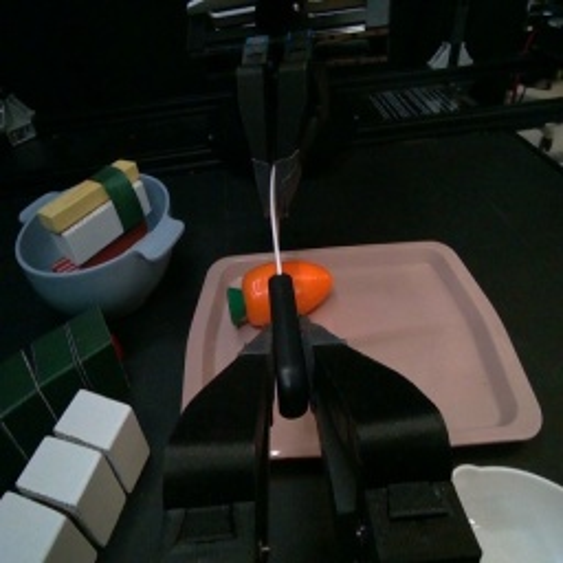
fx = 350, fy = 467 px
Please tell me the depth of the pale pink board at (438, 352) as seen from the camera.
(1) 46 cm
(2) 9 cm
(3) 27 cm
(4) 15 cm
3
Check whether the distance from the camera to the spot at (515, 313) exceeds 45 cm.
(1) Yes
(2) No
2
Please report the distance between the lens and the spot at (218, 302).
(1) 18 cm
(2) 31 cm
(3) 10 cm
2
Tell me the distance from the viewpoint to the spot at (249, 190).
(1) 15 cm
(2) 48 cm
(3) 27 cm
2
